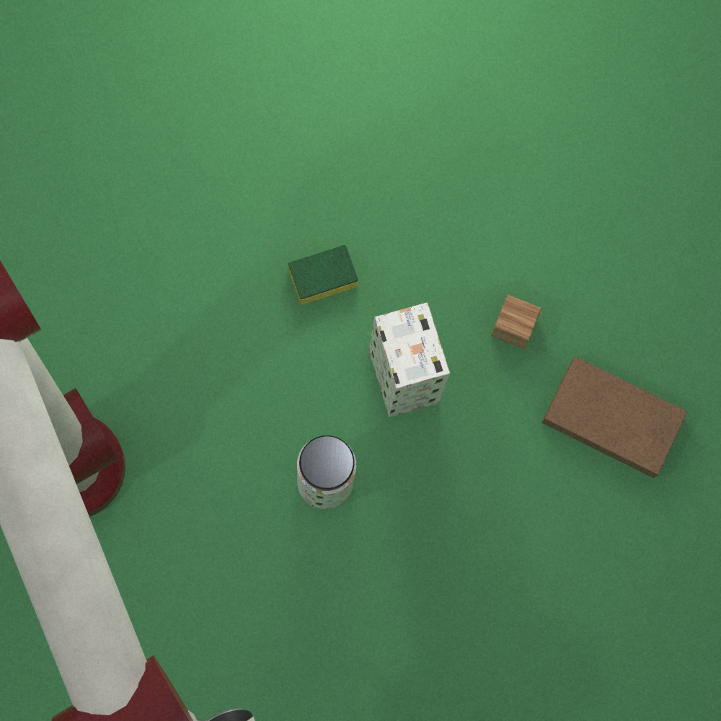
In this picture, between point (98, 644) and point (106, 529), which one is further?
point (106, 529)

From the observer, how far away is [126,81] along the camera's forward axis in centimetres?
236.9

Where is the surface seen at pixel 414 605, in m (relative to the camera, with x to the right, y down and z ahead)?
(0.073, 0.330, 2.201)

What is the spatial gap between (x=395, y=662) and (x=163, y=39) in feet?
3.14

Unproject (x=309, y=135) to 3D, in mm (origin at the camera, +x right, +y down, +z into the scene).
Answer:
(-74, -325, 2358)

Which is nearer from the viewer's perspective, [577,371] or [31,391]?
[31,391]

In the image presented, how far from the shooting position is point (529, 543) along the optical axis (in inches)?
87.68

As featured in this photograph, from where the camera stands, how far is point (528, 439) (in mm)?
2262

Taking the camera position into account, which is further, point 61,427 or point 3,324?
point 61,427

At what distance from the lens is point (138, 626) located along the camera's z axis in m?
2.18

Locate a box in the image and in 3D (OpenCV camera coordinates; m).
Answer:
(614,417), at (0.350, 0.078, 2.244)

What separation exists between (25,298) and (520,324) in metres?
0.69

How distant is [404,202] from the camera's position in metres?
2.34

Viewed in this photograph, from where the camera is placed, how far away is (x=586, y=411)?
2.24m

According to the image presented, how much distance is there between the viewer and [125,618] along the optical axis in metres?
1.63

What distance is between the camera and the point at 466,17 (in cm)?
241.2

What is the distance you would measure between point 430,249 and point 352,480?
1.264ft

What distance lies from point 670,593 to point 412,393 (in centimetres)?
45.1

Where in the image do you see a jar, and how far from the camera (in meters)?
[326, 471], 2.089 meters
